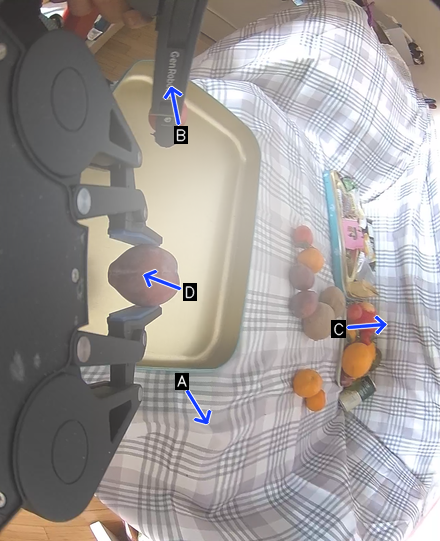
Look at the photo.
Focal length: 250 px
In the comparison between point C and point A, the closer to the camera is point A.
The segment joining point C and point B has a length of 67 cm.
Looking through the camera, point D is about 12 cm away.
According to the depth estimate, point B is 12 cm from the camera.
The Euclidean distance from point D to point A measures 20 cm.
